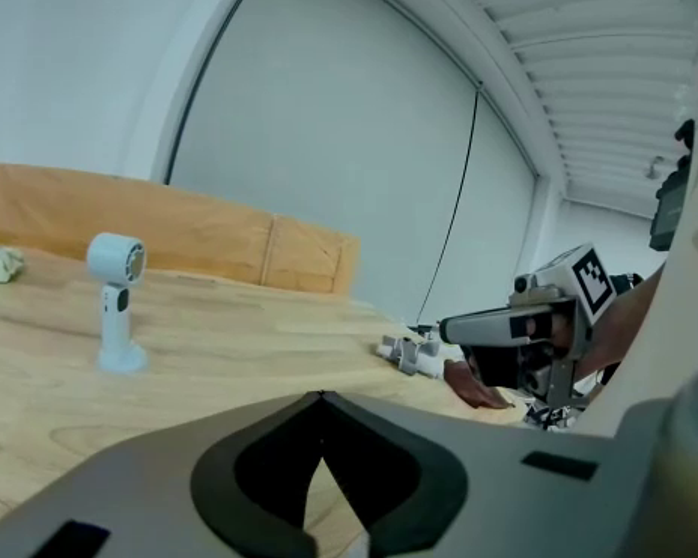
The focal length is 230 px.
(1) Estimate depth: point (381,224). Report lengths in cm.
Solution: Roughly 134.4 cm.
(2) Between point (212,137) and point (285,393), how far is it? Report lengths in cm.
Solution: Roughly 99.5 cm in a straight line.
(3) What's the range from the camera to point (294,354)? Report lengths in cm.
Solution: Estimated at 42.2 cm.
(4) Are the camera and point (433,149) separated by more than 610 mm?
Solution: Yes.
